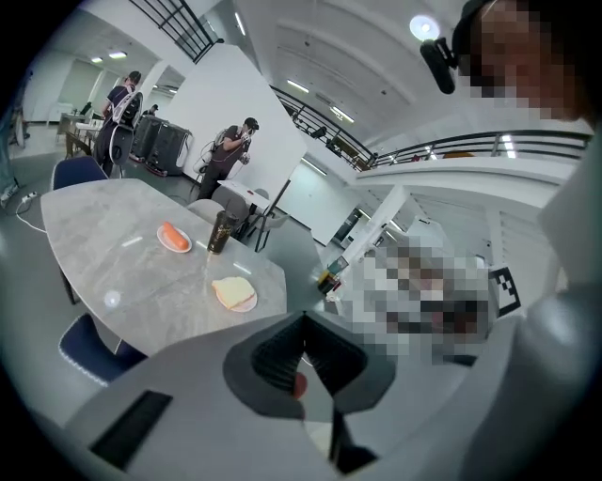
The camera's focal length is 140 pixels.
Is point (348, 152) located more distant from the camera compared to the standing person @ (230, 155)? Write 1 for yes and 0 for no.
1
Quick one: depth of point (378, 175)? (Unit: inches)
116.1 inches
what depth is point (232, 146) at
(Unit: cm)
157.0 centimetres
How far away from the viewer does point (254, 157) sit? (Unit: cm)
260.1 centimetres
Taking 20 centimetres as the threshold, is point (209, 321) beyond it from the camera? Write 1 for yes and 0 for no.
1
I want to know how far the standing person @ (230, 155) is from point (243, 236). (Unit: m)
1.244 metres
